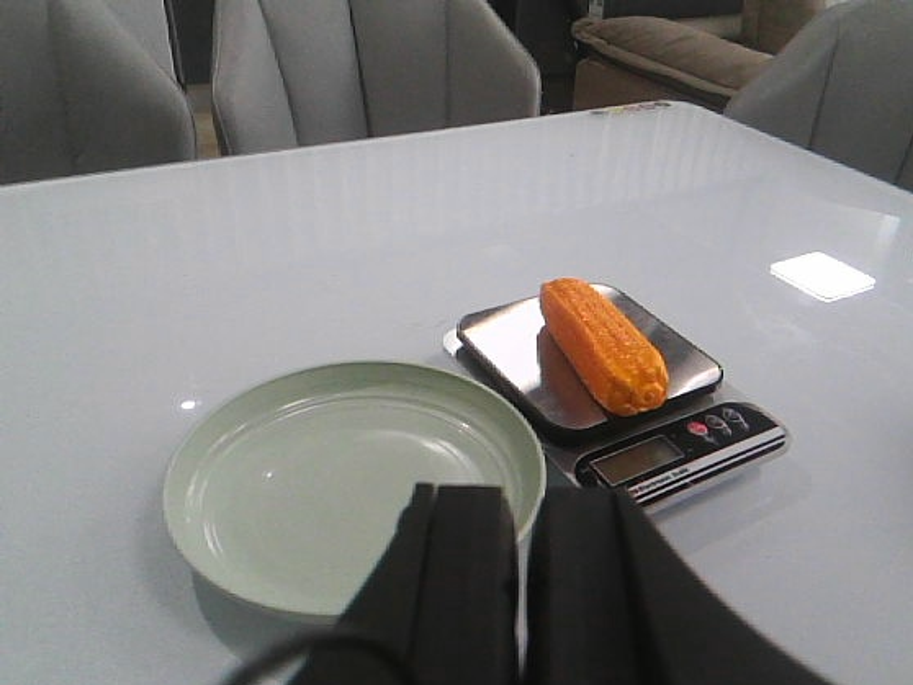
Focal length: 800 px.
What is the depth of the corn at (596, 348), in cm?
49.3
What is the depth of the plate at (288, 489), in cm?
42.9
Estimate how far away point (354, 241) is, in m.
0.731
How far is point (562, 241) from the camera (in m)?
0.760
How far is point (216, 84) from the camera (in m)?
1.046
